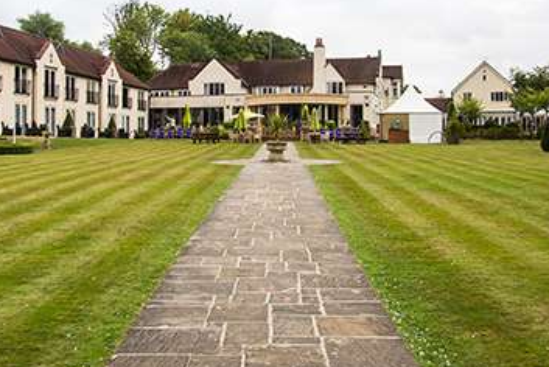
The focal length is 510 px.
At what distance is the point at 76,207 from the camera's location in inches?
382

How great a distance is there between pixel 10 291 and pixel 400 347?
12.9 ft

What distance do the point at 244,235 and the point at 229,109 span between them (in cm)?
4706

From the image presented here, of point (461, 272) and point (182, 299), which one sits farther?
point (461, 272)

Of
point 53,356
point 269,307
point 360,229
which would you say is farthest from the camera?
point 360,229

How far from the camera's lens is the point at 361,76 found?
182 ft

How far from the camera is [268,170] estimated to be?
17.1 metres

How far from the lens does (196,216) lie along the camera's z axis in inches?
367

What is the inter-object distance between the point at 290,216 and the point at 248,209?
108 centimetres

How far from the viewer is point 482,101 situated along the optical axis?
64.0 m

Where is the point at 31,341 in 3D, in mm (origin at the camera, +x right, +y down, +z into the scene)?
(-2008, 1284, 4306)

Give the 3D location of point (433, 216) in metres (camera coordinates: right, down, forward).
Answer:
(2.88, 0.57, 9.43)

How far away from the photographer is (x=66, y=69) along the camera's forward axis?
40.3 m

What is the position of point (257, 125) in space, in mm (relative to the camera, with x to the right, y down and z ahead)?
(-1283, -4397, 37095)

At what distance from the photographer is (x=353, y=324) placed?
15.8 ft

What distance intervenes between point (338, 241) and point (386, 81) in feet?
188

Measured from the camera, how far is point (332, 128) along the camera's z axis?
139ft

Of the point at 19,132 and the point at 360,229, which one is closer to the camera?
the point at 360,229

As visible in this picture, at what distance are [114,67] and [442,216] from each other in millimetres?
43679

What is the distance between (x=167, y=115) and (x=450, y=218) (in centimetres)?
5140

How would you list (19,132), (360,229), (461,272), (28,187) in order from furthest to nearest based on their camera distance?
1. (19,132)
2. (28,187)
3. (360,229)
4. (461,272)

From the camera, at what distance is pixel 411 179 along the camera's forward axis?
47.5 ft

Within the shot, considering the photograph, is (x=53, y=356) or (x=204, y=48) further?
(x=204, y=48)
